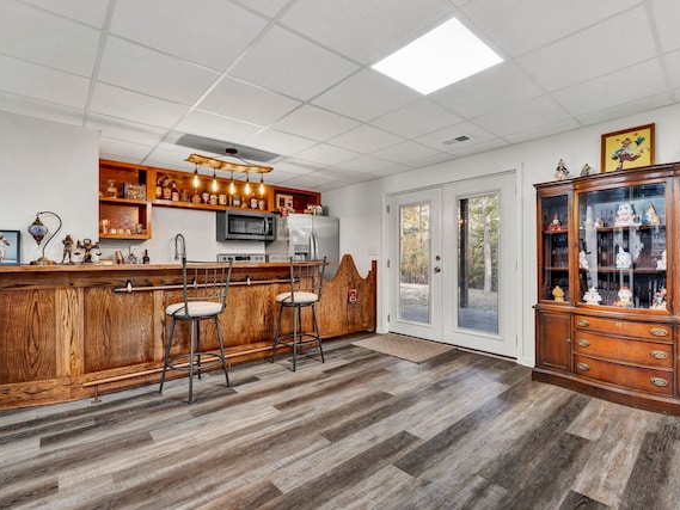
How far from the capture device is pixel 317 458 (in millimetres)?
2069

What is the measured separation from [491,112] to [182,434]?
355cm

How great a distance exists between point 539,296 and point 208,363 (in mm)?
3412

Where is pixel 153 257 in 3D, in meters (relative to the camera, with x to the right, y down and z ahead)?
(-2.77, 0.04, 5.15)

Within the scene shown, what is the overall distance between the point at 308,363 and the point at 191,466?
1928 millimetres

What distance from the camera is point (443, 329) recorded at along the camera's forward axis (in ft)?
15.5

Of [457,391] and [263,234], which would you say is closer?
[457,391]

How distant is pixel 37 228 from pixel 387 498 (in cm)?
355

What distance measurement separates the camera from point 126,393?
9.96 ft

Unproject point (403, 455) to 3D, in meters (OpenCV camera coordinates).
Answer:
(0.38, 1.22, 2.10)

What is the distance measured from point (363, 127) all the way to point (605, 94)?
6.53 ft

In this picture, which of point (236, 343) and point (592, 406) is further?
point (236, 343)

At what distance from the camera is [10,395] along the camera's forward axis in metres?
2.74

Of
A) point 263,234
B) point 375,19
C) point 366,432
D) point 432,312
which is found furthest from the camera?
point 263,234

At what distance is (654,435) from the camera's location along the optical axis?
2342 mm

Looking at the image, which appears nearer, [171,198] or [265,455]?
[265,455]

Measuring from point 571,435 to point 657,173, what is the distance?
2154 millimetres

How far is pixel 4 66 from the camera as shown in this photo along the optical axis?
2.33 metres

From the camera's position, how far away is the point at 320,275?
438 centimetres

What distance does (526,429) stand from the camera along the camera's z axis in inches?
95.0

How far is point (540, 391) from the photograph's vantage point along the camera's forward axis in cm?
311

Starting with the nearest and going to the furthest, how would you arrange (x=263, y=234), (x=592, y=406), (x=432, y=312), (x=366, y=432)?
(x=366, y=432)
(x=592, y=406)
(x=432, y=312)
(x=263, y=234)

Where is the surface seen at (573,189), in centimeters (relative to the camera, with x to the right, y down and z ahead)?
(218, -62, 323)
